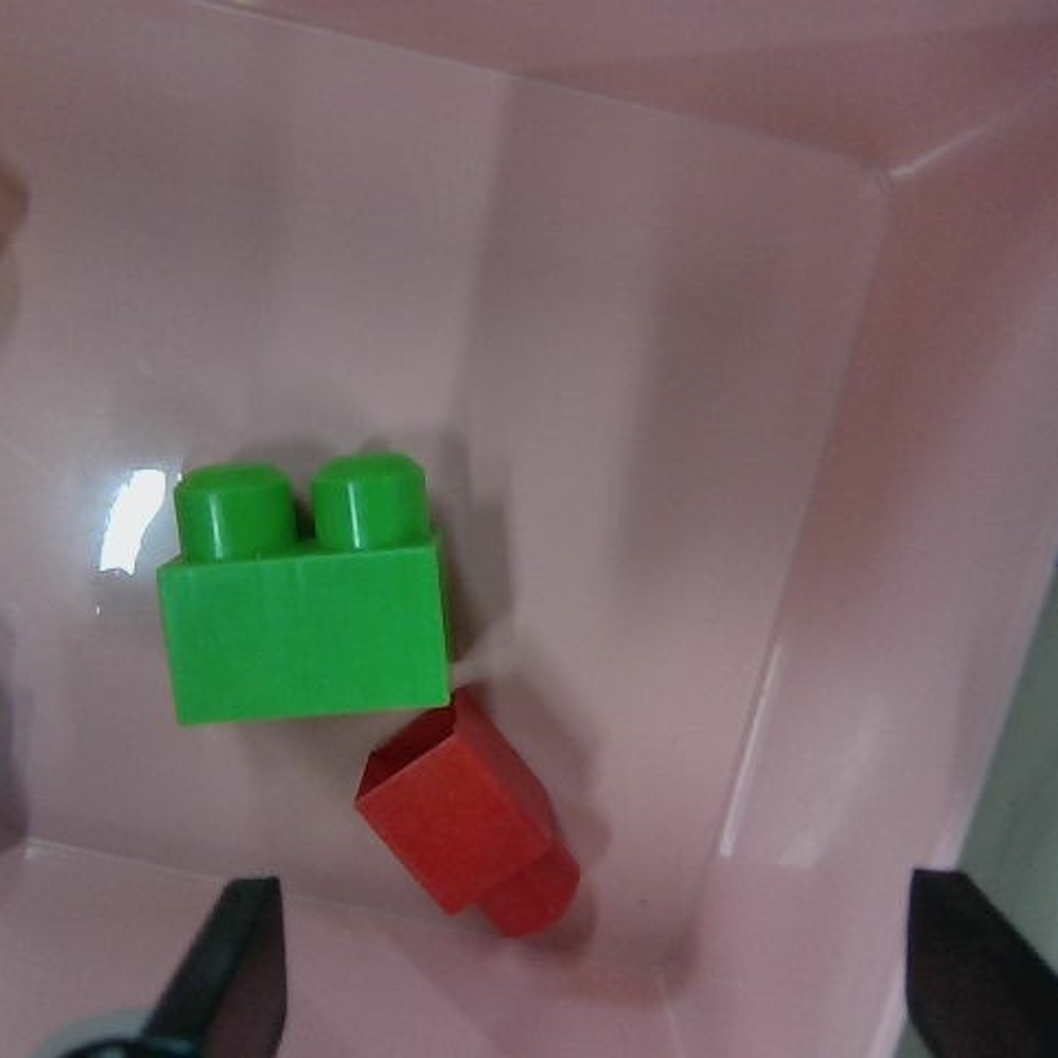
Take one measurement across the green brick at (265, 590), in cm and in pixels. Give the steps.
Real size ≈ 6.3 cm
Endpoints: (162, 598), (441, 578)
Size in the image = √((441 - 162)² + (598 - 578)²) = 280 px
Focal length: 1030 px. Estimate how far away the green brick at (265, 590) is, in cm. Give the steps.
Depth = focal length × real size / size in the image = 1030 × 6.3 / 280 = 23.2 cm
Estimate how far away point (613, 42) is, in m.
0.221
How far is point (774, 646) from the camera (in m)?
0.268
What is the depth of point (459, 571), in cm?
26.6
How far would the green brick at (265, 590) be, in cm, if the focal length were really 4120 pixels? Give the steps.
Depth = focal length × real size / size in the image = 4120 × 6.3 / 280 = 92.7 cm
